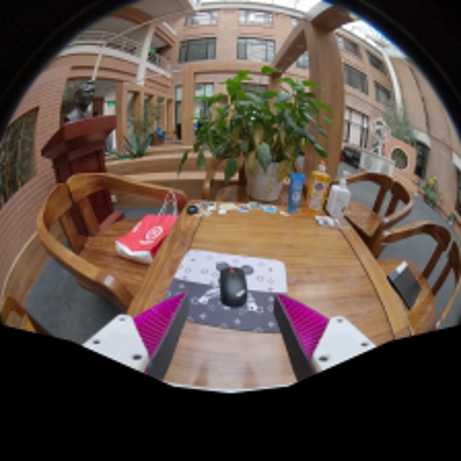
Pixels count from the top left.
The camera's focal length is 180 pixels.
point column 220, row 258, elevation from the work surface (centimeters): 0.0
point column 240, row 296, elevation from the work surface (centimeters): 2.3
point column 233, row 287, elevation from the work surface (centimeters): 2.9
